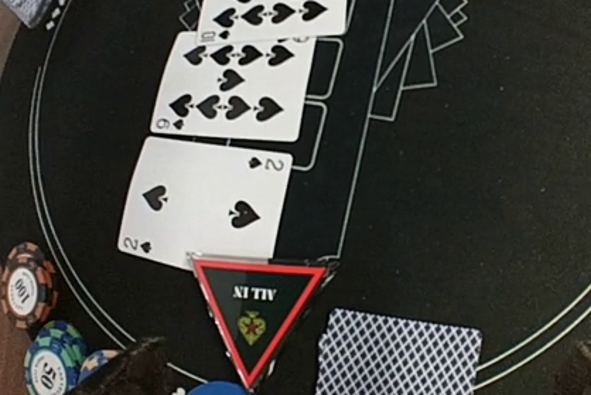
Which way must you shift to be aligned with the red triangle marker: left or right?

left

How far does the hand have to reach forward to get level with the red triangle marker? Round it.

8cm

